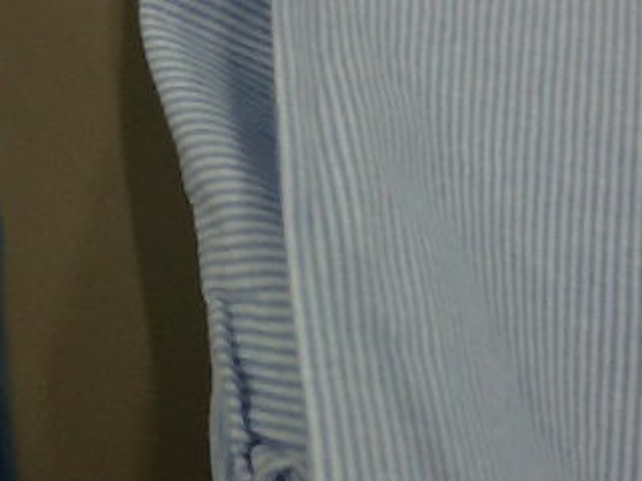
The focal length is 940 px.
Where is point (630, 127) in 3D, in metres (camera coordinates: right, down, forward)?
(0.067, -0.024, 0.208)

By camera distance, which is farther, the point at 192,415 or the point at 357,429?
the point at 192,415

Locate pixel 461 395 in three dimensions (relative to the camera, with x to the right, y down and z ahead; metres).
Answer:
(0.026, 0.029, 0.178)

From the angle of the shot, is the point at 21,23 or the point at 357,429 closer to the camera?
the point at 357,429

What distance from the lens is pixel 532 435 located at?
0.623ft

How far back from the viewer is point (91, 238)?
0.639ft

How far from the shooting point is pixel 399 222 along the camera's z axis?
0.606ft

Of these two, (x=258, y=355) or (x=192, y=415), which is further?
(x=192, y=415)

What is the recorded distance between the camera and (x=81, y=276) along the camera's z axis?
194mm

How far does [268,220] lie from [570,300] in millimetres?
68

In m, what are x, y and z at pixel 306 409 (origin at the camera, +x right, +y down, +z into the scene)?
(-0.003, 0.029, 0.163)

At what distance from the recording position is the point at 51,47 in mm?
198

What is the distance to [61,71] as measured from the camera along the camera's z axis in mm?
198

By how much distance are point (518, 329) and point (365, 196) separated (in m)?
0.044

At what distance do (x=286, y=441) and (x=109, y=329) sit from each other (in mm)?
51

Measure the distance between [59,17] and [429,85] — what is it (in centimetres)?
8.1

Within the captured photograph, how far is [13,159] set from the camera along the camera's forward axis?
0.640 ft

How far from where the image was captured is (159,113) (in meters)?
0.199

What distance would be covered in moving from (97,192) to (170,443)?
0.179 ft

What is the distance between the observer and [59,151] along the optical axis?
0.196 meters

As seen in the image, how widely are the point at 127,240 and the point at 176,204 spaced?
0.013m
